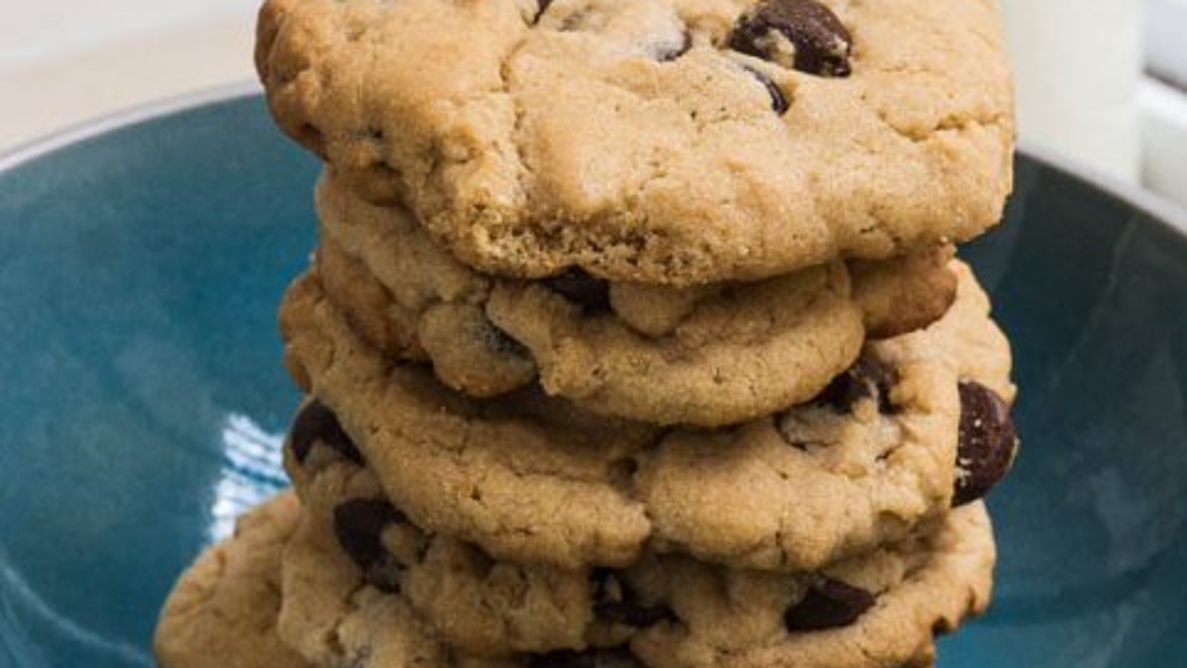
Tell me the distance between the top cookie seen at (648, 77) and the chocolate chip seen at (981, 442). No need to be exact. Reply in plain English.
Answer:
About 5 cm.
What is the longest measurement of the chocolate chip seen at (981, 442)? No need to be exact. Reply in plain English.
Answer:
I make the chocolate chip seen at (981, 442) about 1 cm.
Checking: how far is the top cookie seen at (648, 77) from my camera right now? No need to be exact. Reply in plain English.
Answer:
29 cm from the camera.
